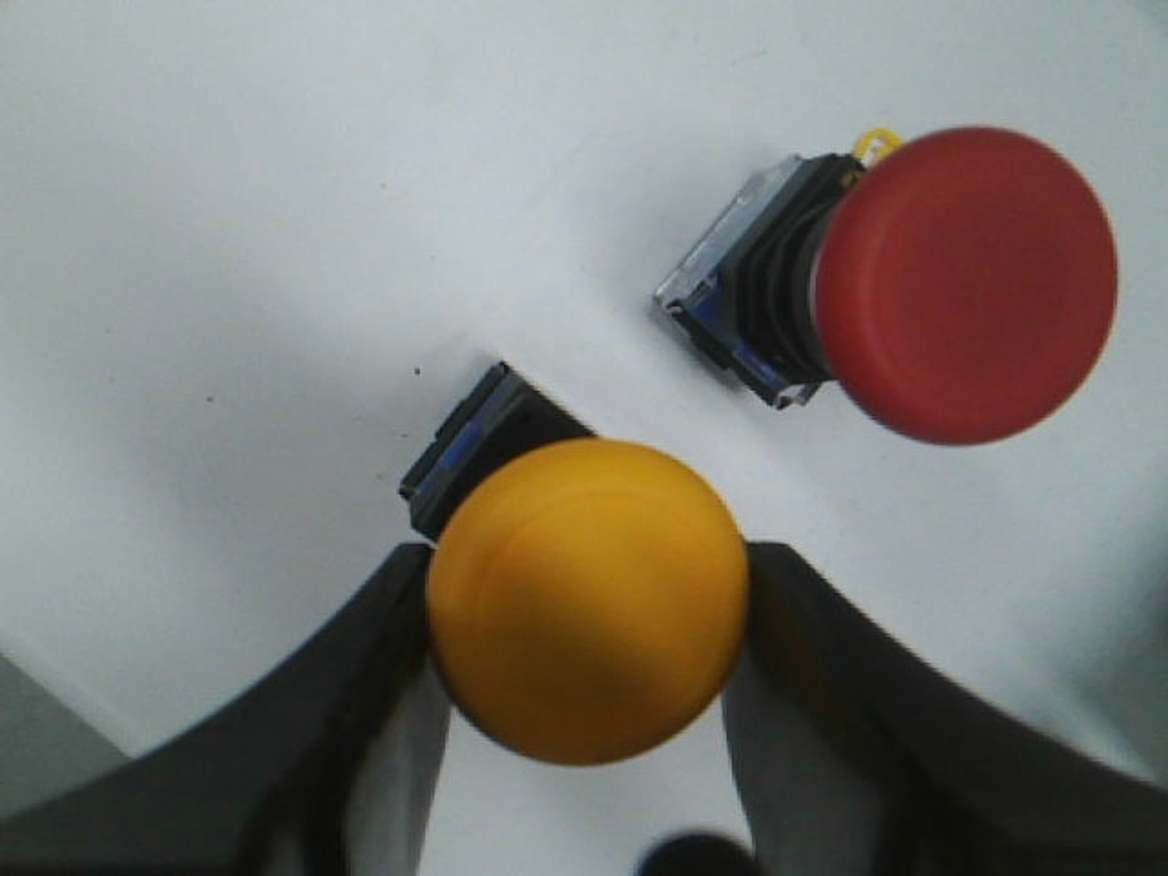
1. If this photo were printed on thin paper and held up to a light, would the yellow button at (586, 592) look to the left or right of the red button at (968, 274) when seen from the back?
Right.
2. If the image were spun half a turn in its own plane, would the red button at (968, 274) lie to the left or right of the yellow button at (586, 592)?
Left.
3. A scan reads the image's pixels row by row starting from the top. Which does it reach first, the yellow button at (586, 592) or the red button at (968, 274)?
The red button.
